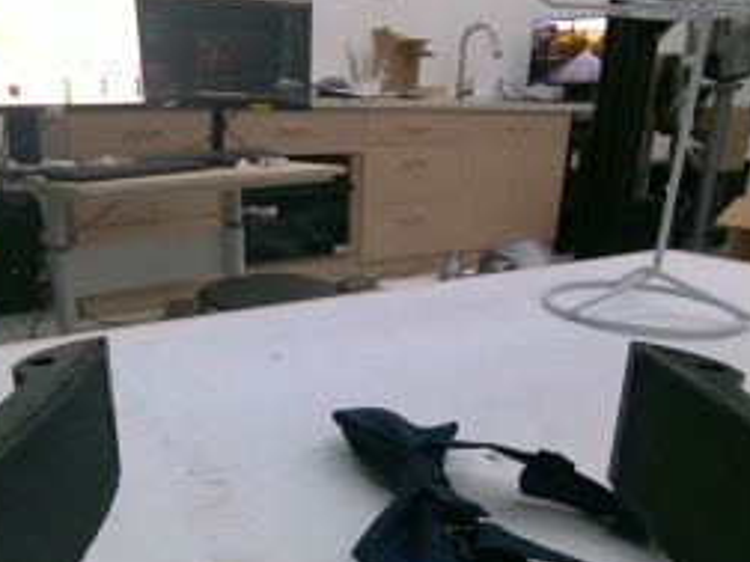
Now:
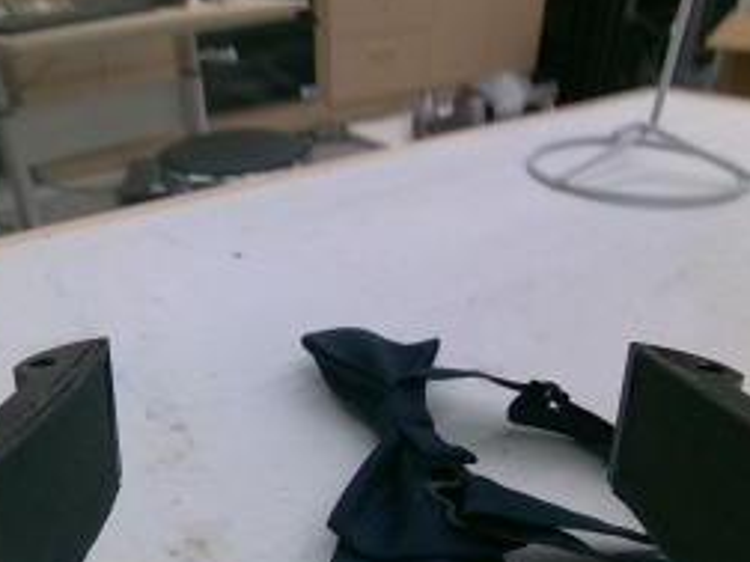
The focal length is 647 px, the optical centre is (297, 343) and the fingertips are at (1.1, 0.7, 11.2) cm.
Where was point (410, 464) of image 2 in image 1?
[428, 511]
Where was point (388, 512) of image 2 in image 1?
[407, 554]
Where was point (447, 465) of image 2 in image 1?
[462, 514]
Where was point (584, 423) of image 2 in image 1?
[588, 492]
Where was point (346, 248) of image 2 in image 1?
[375, 355]
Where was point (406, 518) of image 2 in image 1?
[423, 557]
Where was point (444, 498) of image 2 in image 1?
[459, 537]
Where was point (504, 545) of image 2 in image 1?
out of view
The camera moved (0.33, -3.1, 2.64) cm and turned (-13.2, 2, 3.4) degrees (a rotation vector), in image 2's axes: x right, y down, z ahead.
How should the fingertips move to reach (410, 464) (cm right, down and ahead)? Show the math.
Match in image 1: (428, 511)
Lens distortion: small
Without the rotation = (428, 511) rotated by (13.2, -2, -3.4) degrees = (406, 351)
Shift in y = 351 - 464 = -113 px
Pixels from centre = 351 - 343 = 8 px
Depth = (focal length × move down - pixels from centre × move ahead) / shift = (647 × (-3.1) - 8 × 2.64) / (-113) = (-2005.7 - 21.12) / (-113) = -2026.82 / (-113) = 17.9 cm
Right of the camera = (x - centre x) × depth / focal length = (410 - 297) × 17.9 / 647 = 3.1 cm
Down from the camera = (y - centre y) × depth / focal length = (464 - 343) × 17.9 / 647 = 3.3 cm
Offset = (right, down, depth) - fingertips = (3.1, 3.3, 17.9) - (1.1, 0.7, 11.2) = (2.0, 2.6, 6.7) cm
If I closed now, would that point be between the fingertips? no
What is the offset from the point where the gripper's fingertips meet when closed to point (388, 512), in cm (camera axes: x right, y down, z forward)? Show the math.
Match in image 1: (407, 554)
Lens distortion: small
Without the rotation = (407, 554) rotated by (13.2, -2, -3.4) degrees = (387, 392)
Shift in y = 392 - 512 = -120 px
Pixels from centre = 392 - 343 = 49 px
Depth = (focal length × move down - pixels from centre × move ahead) / shift = (647 × (-3.1) - 49 × 2.64) / (-120) = (-2005.7 - 129.36) / (-120) = -2135.06 / (-120) = 17.8 cm
Right of the camera = (x - centre x) × depth / focal length = (388 - 297) × 17.8 / 647 = 2.5 cm
Down from the camera = (y - centre y) × depth / focal length = (512 - 343) × 17.8 / 647 = 4.6 cm
Offset = (right, down, depth) - fingertips = (2.5, 4.6, 17.8) - (1.1, 0.7, 11.2) = (1.4, 3.9, 6.6) cm
If I closed now, would that point be between the fingertips? no
